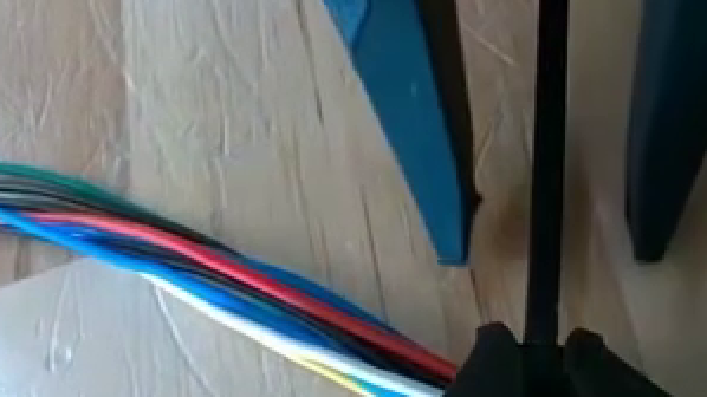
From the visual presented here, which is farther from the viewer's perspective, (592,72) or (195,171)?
(195,171)

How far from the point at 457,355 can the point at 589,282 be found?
2.4 cm

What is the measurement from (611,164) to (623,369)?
0.044 metres

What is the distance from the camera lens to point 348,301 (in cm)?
13.1

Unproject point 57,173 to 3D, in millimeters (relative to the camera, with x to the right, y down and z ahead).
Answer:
(-62, -5, 173)

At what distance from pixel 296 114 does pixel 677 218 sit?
77 mm

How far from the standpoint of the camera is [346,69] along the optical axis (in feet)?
0.493

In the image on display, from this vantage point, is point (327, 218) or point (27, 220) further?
point (27, 220)

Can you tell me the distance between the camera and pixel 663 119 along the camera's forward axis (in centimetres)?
9.4

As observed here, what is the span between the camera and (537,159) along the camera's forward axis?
11.8 centimetres

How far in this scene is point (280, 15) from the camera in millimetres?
163

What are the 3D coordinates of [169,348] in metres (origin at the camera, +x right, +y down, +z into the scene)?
(-0.033, 0.028, 0.144)

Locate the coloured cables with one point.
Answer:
(150,256)

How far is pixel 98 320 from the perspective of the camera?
154 mm

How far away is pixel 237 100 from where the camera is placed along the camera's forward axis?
159mm

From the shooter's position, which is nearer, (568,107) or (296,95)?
(568,107)

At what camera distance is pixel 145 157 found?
16.4 cm
